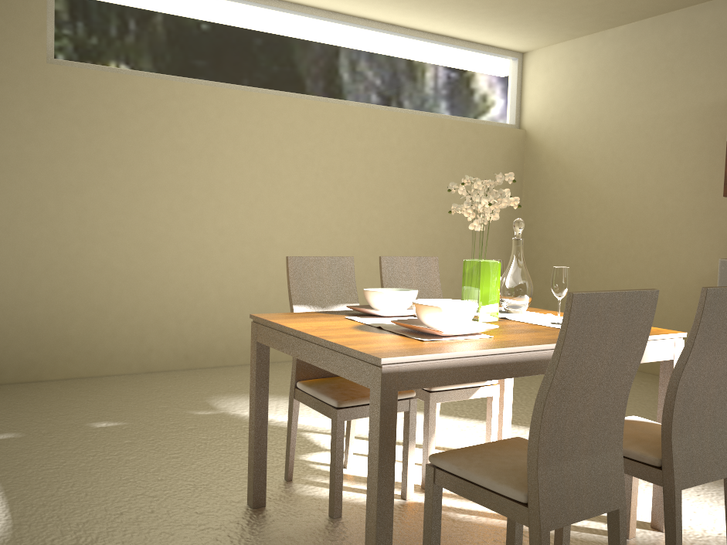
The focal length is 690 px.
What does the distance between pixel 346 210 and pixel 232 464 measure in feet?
10.1

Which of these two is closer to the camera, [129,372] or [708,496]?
[708,496]

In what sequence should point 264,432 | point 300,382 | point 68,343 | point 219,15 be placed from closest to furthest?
point 264,432 → point 300,382 → point 68,343 → point 219,15

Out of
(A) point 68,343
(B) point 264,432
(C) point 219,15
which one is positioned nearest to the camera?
(B) point 264,432

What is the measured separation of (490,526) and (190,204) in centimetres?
351

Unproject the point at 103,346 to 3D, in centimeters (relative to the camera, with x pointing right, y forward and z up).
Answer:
(-190, 502, -54)

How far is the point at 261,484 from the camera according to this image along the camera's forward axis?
9.20ft

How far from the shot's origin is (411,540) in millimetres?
2552

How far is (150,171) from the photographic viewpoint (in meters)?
5.10

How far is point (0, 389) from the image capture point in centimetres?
458

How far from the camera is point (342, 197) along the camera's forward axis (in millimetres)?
5949

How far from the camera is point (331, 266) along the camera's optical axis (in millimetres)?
3191

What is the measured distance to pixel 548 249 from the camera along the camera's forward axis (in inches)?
265

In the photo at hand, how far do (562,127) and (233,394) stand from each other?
4.05 metres

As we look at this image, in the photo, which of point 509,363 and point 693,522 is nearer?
point 509,363

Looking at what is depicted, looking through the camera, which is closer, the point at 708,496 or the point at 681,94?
the point at 708,496

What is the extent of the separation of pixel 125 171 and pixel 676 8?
4.49 metres

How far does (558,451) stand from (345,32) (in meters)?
4.94

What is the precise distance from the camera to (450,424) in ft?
13.4

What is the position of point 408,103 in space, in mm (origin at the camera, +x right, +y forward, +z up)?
(417, 6362, 1571)

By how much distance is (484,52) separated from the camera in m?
6.78

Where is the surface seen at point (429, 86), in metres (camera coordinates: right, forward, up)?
(0.63, 6.47, 1.77)

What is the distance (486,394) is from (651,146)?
354cm
